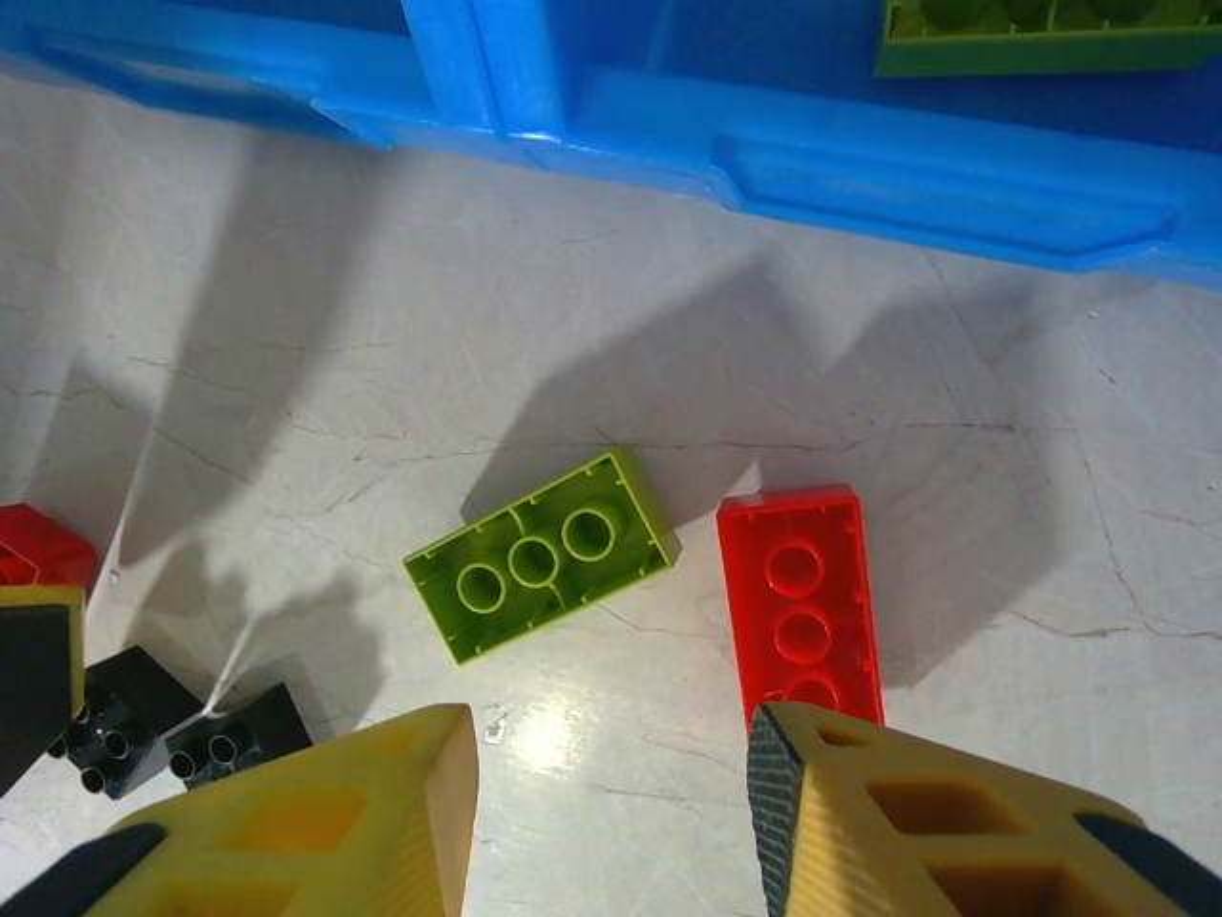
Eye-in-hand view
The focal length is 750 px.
For someone standing across from the camera and looking straight back at it, is the small red plastic brick seen at (791, 545) to the left or right of the lime-green brick seen at (592, 533)?
Answer: left
Would sliding the lime-green brick seen at (592, 533) a little leftward in the image bring it nearer to the small red plastic brick seen at (791, 545)?
Answer: no
